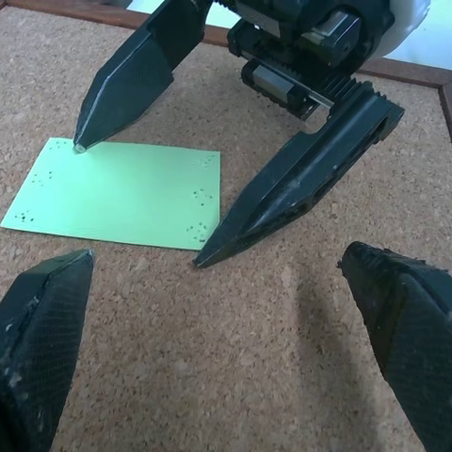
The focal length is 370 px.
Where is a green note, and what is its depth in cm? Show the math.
Location: (120, 192)
Opposite edges: (23, 182), (218, 202)
Size in pixels = sqrt((218 - 23)^2 + (202 - 182)^2) = 196 px
True size: about 7.5 cm
Distance from the camera = focal length * true size / size in pixels = 370 * 7.5 / 196 = 14.2 cm
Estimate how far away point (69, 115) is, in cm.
16.8
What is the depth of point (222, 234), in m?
0.118
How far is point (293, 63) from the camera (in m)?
0.144
